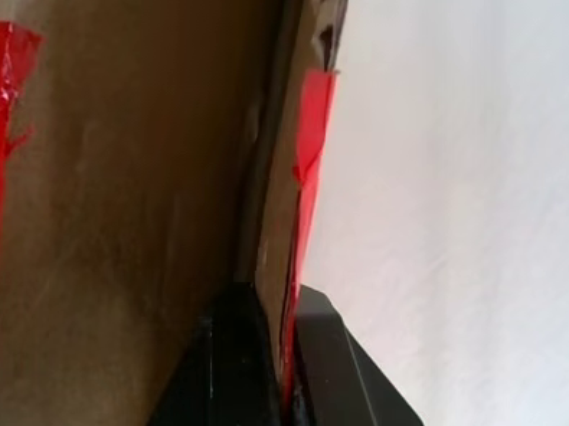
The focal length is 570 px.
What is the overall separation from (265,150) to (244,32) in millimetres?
19

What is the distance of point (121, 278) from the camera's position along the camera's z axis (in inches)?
3.33

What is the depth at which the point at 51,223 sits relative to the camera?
0.078 metres

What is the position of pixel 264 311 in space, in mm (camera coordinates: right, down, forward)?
(-3, 13, 77)

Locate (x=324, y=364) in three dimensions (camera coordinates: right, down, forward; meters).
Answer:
(0.005, 0.018, 0.068)

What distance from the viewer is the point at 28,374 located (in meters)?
0.078

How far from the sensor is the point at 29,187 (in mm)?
77

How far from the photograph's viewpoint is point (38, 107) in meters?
0.077

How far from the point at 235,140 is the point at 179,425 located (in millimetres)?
49

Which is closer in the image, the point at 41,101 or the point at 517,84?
the point at 41,101

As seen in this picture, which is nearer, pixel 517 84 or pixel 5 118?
pixel 5 118

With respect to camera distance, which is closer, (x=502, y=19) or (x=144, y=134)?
(x=144, y=134)

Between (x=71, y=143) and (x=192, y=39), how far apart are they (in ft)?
0.078

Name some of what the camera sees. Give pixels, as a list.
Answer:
- torn red strip [308, 174]

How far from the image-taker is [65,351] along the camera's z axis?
0.081 meters

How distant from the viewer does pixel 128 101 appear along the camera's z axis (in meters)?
0.080

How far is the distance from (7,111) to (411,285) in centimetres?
13.0

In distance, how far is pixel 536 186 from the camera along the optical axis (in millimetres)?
179
